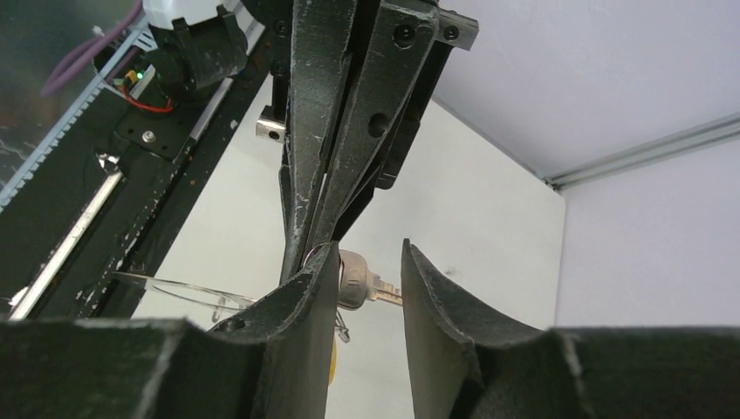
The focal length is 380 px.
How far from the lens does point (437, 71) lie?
0.531 ft

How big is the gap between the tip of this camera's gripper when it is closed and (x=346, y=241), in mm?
426

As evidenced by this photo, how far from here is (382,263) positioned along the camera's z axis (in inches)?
23.47

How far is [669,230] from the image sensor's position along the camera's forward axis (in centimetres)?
65.8

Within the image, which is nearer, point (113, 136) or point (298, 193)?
point (298, 193)

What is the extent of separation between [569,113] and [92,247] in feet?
2.632

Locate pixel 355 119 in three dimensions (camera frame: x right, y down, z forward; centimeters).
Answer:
(-0.7, -3.4, 14.2)

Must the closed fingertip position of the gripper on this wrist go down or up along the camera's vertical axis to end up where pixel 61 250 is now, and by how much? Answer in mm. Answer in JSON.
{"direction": "down", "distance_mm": 27}

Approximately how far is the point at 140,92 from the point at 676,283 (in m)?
0.849

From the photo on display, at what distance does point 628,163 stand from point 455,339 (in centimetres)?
89.1

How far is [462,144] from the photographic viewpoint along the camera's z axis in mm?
751

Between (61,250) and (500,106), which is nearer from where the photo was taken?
(61,250)

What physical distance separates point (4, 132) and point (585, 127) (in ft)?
2.939

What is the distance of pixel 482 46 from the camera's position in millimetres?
666

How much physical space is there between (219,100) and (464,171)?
1.489 ft

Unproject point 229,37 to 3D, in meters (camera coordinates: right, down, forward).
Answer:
(-0.149, -0.180, 0.389)

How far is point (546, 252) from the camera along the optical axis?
806 mm

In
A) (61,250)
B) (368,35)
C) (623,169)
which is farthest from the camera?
(623,169)

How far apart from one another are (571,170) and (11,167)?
0.973 metres

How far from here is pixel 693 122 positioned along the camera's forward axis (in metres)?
0.670

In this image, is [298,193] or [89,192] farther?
[89,192]

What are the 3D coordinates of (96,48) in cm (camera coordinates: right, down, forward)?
(-32.9, -19.1, 44.2)

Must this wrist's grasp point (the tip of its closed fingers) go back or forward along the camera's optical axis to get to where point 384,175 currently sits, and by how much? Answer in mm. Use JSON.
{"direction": "forward", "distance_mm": 50}

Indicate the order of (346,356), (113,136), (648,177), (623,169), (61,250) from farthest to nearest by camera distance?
1. (623,169)
2. (648,177)
3. (346,356)
4. (113,136)
5. (61,250)

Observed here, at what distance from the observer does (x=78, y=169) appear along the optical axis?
0.414 m

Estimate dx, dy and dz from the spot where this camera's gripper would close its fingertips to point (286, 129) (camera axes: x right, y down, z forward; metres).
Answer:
(-0.040, -0.055, 0.030)

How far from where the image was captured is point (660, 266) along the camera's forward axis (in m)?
0.648
